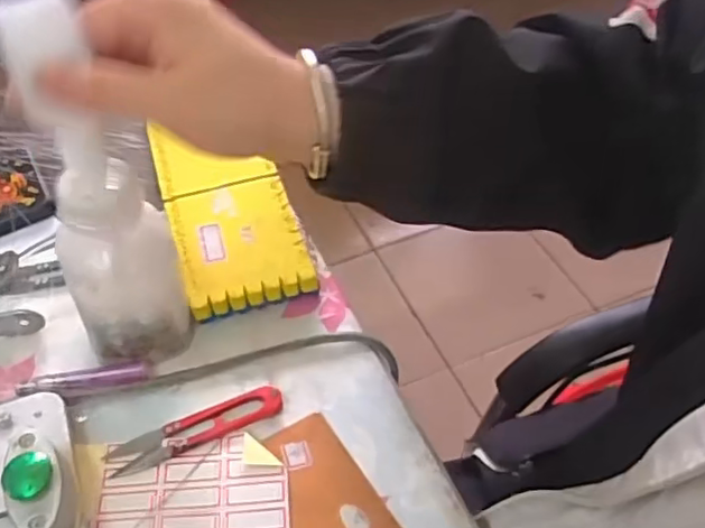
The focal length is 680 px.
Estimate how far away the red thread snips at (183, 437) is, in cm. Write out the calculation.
Edges: (107, 468), (283, 397)
Real size ≈ 10.6 cm
Apparent size = √((283 - 107)² + (468 - 397)²) = 190 px
Depth = focal length · real size / apparent size = 680 · 10.6 / 190 = 37.9 cm
